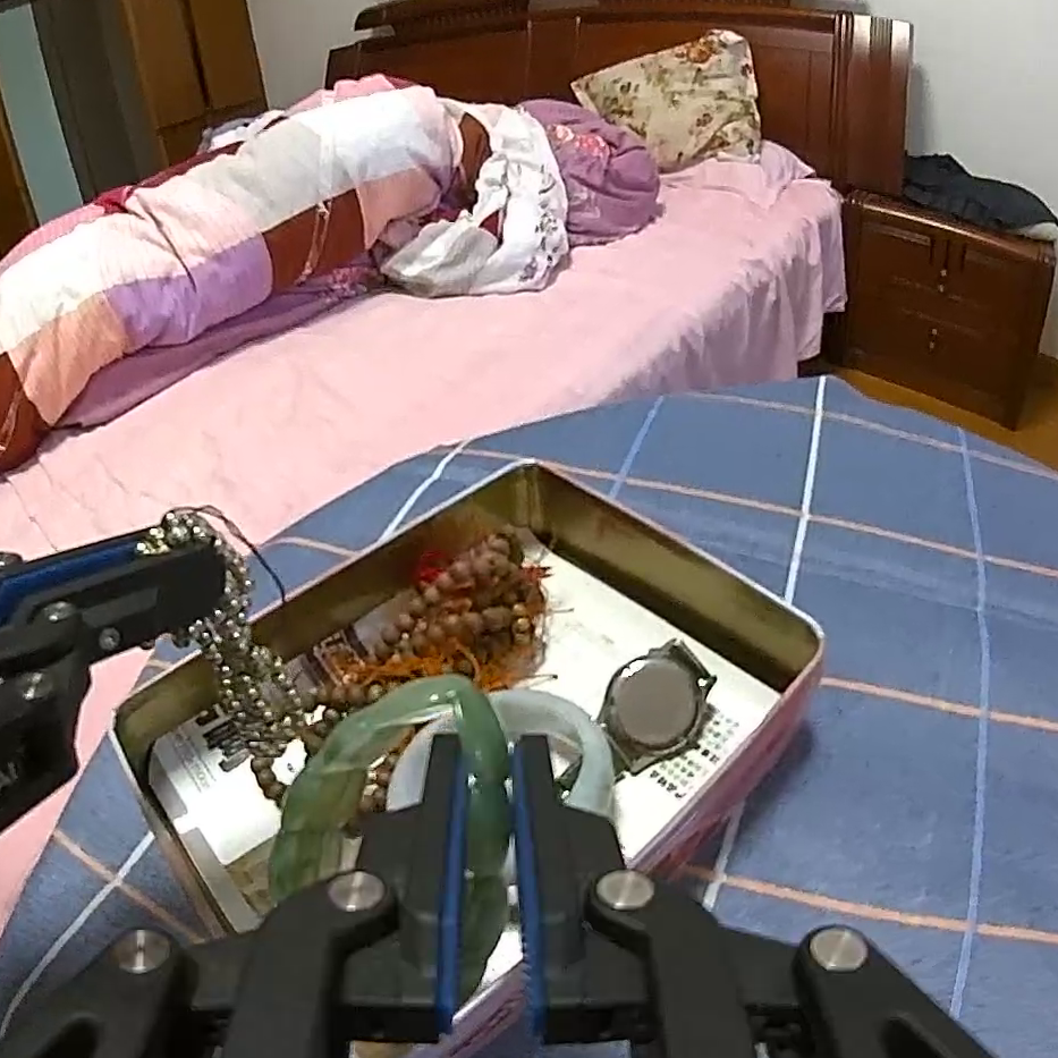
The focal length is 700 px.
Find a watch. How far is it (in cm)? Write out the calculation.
Position in the image: (654, 696)
Opposite edges: (636, 657), (679, 754)
Size in the image = √((679 − 636)² + (754 − 657)²) = 106 px
True size ≈ 3.7 cm
Distance = focal length × true size ÷ size in the image = 700 × 3.7 ÷ 106 = 24.4 cm
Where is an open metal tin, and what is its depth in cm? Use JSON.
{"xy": [683, 555], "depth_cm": 24.7}
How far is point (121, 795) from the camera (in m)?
0.24
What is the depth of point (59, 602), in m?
0.12
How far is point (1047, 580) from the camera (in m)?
0.25
